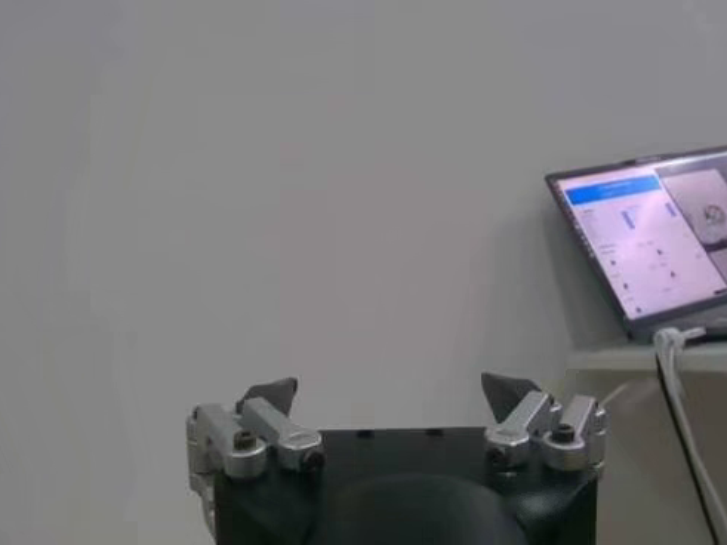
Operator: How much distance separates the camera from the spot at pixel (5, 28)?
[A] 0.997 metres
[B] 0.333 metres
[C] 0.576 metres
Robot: C
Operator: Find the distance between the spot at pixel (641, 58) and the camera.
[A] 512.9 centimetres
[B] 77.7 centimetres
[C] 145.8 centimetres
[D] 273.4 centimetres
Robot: B
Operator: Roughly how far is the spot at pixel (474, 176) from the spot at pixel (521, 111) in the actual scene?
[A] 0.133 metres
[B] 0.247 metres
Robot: A
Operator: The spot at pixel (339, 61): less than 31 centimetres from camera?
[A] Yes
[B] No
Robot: B
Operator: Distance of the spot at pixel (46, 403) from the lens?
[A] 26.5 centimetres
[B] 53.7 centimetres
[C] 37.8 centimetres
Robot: B
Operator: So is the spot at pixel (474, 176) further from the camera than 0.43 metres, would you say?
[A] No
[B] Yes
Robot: B
